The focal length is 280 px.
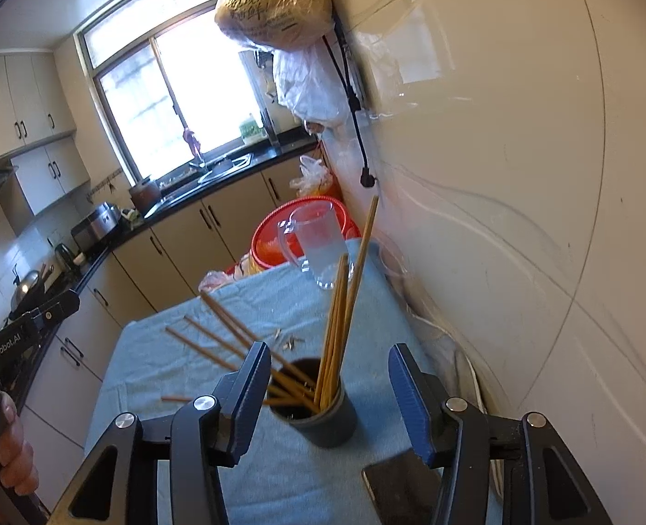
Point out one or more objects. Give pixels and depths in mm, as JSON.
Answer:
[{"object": "dark cup", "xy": [329, 422], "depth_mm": 252}]

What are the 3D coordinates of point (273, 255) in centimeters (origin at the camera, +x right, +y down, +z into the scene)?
(-17.4, -2.5, 98.5)

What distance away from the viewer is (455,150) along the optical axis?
302mm

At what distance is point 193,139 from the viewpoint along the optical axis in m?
1.510

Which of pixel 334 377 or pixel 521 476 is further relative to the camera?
pixel 334 377

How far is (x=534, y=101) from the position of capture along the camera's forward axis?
5.81 inches

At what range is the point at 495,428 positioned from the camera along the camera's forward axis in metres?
0.063

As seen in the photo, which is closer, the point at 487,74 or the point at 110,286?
the point at 487,74

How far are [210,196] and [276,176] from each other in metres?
0.381

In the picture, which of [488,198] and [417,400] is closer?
[417,400]

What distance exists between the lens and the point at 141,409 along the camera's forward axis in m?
0.411

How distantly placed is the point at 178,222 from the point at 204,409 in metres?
1.620

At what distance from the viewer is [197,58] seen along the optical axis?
1.465 metres

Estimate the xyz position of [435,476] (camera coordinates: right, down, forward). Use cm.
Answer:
(11.9, 22.6, 21.9)

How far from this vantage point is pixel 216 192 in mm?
1426

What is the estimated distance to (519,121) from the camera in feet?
0.581

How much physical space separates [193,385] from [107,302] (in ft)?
4.255

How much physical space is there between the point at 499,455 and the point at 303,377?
10.37 inches
